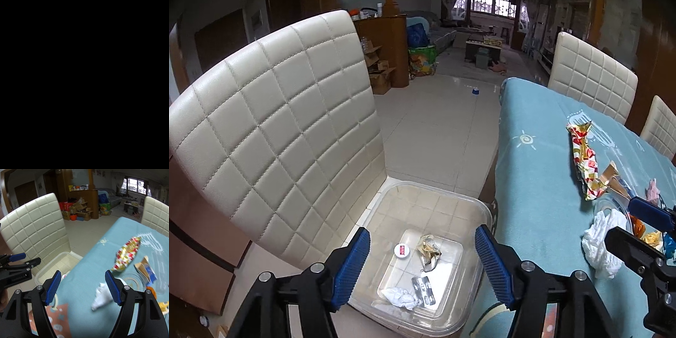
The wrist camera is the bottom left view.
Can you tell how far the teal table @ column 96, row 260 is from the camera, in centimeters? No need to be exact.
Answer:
24cm
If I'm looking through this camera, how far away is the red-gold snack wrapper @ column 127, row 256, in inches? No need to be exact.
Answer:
9in
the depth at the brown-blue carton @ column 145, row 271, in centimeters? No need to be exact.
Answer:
17cm
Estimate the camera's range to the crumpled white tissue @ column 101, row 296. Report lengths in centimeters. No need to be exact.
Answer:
13cm
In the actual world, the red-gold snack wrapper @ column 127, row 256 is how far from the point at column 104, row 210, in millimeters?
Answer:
2418mm
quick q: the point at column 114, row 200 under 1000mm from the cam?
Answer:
no
